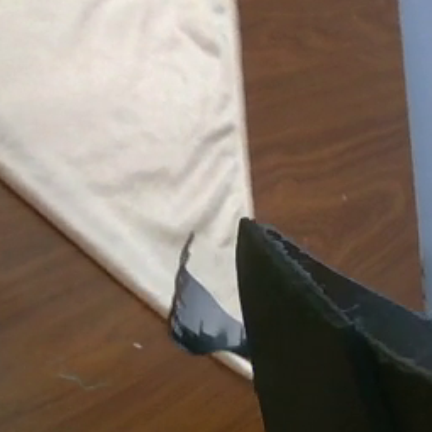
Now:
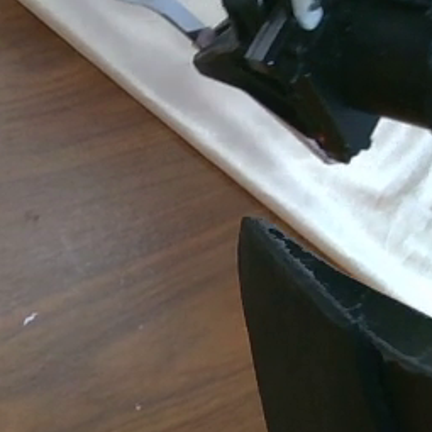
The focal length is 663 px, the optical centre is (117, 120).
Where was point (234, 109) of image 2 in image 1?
[46, 150]
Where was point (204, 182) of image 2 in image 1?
[15, 219]
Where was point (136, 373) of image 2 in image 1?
out of view
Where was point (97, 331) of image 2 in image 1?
out of view
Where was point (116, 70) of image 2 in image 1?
out of view
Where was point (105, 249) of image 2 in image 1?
out of view
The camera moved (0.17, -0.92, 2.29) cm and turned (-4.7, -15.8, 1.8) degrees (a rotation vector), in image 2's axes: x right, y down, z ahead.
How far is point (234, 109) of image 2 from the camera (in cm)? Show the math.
In image 1: (46, 150)
Lens distortion: small
Without the rotation = (46, 150) rotated by (4.7, 15.8, -1.8) degrees = (230, 95)
Parallax in y = 95 - 109 = -14 px
Pixels from centre = 95 - 120 = -25 px
Depth = (focal length * move down - pixels from centre * move ahead) / parallax = (663 * (-0.92) - (-25) * 2.29) / (-14) = (-609.96 - (-57.25)) / (-14) = -552.71 / (-14) = 39.5 cm
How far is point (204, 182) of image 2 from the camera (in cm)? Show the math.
In image 1: (15, 219)
Lens distortion: small
Without the rotation = (15, 219) rotated by (4.7, 15.8, -1.8) degrees = (201, 164)
Parallax in y = 164 - 182 = -18 px
Pixels from centre = 164 - 120 = 44 px
Depth = (focal length * move down - pixels from centre * move ahead) / parallax = (663 * (-0.92) - 44 * 2.29) / (-18) = (-609.96 - 100.76) / (-18) = -710.72 / (-18) = 39.5 cm
